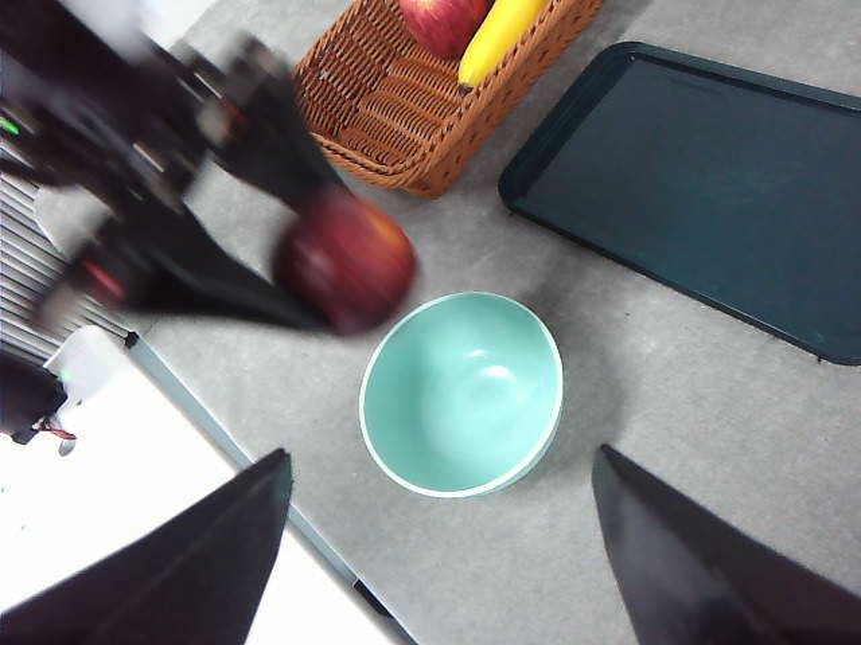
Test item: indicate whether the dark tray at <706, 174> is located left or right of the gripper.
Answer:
right
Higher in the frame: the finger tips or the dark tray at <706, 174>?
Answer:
the dark tray at <706, 174>
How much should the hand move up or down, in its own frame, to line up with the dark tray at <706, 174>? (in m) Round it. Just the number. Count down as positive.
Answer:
-0.02
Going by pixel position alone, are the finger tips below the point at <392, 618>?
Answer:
no
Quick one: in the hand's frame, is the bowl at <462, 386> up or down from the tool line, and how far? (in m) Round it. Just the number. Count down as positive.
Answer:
0.11
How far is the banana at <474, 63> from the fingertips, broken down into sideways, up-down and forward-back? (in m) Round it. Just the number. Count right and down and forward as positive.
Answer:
0.02, -0.09, 0.38
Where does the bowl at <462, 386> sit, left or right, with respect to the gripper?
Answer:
right
